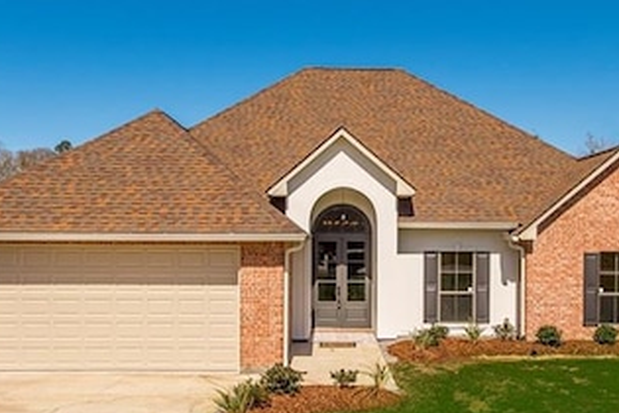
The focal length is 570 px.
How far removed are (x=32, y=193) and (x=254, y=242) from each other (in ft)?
15.9

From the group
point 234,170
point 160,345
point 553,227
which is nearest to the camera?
point 160,345

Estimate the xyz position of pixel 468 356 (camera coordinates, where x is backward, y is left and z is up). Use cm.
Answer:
(-1278, -371, -349)

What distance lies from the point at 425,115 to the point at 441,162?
2751mm

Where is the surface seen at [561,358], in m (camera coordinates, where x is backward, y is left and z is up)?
(-12.50, -5.79, -3.50)

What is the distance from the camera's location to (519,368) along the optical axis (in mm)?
11558

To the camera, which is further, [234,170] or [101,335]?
[234,170]

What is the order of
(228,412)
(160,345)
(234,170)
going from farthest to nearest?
(234,170)
(160,345)
(228,412)

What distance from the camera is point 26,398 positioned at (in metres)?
9.87

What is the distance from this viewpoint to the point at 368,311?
15.7 m

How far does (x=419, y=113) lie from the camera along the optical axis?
19.2m

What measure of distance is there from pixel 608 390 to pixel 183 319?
8.21 metres

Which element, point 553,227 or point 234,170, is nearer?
point 553,227

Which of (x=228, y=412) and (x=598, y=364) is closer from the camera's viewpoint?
(x=228, y=412)

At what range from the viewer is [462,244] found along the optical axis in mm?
14955

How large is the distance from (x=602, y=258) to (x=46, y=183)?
13256 mm

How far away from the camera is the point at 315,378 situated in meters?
10.8

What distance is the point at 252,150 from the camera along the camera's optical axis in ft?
57.6

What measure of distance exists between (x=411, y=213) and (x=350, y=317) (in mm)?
3387

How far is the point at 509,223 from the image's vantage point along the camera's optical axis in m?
14.5

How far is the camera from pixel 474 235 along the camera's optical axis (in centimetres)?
1494

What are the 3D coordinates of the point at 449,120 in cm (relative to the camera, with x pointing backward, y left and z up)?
(-1888, -465, 277)

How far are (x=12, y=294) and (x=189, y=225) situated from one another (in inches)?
152
